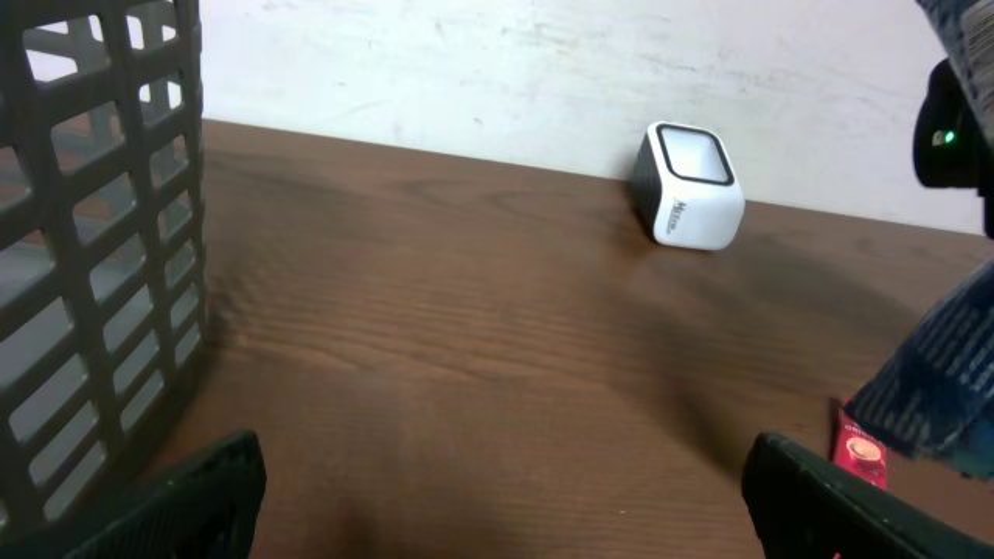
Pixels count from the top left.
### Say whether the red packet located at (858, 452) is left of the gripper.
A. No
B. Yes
A

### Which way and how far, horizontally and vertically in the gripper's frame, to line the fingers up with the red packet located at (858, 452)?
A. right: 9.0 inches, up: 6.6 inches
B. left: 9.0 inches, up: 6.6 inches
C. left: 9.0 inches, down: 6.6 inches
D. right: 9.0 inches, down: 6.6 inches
D

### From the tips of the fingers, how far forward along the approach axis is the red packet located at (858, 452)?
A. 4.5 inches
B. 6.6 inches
B

